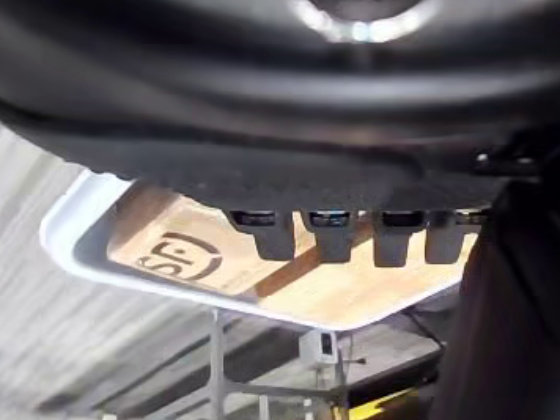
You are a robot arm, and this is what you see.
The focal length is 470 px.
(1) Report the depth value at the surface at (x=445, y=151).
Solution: about 53 mm
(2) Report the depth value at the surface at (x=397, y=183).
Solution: about 67 mm
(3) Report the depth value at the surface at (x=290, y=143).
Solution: about 55 mm
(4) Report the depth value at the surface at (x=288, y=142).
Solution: about 55 mm
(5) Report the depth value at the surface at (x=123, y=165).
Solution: about 71 mm
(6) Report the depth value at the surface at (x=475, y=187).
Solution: about 66 mm
